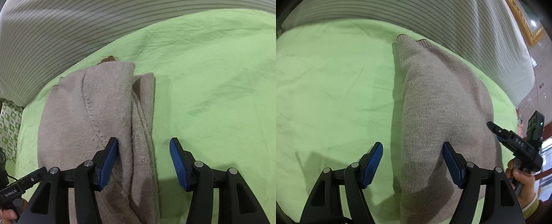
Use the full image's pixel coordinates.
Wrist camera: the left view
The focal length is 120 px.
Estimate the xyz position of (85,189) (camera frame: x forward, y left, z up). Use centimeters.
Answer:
(5.3, 2.9, -4.3)

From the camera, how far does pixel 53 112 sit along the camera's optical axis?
0.598ft

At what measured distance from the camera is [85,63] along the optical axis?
0.241 m

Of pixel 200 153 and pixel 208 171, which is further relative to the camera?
pixel 200 153

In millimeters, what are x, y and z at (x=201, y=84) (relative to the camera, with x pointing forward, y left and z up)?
(148, -86, 37)

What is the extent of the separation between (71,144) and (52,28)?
248 mm

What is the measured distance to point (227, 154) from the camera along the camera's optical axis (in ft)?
0.327

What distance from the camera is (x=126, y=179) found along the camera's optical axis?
108mm

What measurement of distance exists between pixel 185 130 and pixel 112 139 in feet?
0.267

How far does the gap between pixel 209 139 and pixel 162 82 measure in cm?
9.9

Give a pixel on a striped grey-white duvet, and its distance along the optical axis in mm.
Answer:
(105, 17), 180 mm

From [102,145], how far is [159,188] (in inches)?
3.08

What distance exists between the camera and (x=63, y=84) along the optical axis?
204mm

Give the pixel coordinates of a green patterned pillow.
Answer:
[5, 124]

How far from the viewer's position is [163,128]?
0.459 ft

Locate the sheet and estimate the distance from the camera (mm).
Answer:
(225,89), 130 mm

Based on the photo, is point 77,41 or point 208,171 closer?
point 208,171

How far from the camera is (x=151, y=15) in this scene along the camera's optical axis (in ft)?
0.604

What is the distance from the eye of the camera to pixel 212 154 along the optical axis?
108 mm

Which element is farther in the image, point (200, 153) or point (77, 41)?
point (77, 41)
